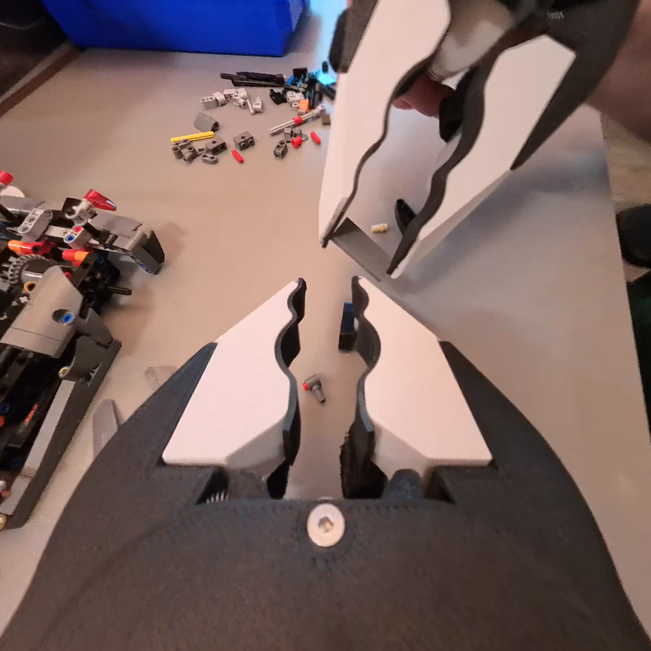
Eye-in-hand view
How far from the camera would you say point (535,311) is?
approx. 8.0 inches
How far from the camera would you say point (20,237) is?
approx. 8.7 inches
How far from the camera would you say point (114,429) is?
approx. 6.8 inches
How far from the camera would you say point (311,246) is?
approx. 9.0 inches
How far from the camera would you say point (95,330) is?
approx. 7.0 inches
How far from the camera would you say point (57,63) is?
approx. 13.7 inches
